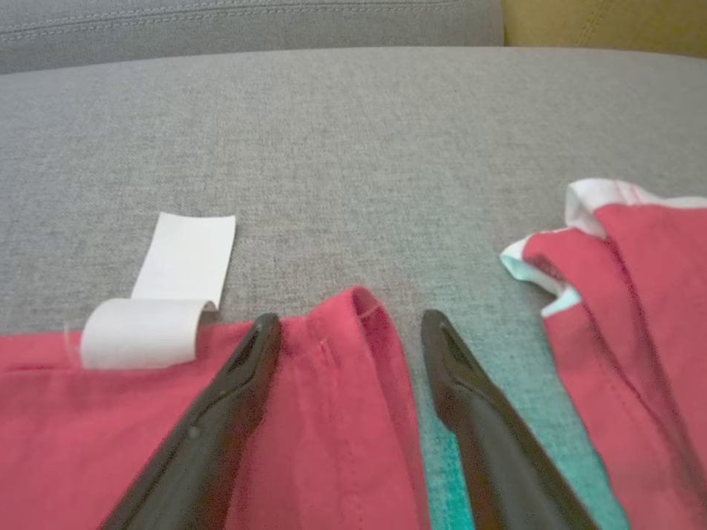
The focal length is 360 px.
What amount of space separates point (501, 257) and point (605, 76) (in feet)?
0.537

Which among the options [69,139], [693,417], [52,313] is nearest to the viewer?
[693,417]

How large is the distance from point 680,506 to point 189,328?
0.404ft

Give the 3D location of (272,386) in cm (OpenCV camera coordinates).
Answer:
(-2.0, 3.0, 8.8)

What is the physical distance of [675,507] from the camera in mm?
79

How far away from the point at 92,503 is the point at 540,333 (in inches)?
4.73

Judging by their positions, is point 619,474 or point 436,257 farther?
point 436,257

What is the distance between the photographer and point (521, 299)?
111 millimetres

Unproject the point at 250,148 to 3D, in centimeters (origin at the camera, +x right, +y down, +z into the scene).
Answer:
(-4.1, -4.6, 14.6)

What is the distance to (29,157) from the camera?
0.457 feet

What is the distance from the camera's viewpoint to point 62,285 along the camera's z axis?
105 millimetres

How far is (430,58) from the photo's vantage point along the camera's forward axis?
20.8cm

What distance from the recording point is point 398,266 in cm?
11.5

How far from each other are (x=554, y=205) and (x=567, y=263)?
0.141 feet

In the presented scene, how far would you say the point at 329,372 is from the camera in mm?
88

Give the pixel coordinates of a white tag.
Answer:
(168, 294)

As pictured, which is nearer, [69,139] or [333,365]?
[333,365]

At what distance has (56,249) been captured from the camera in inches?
4.42
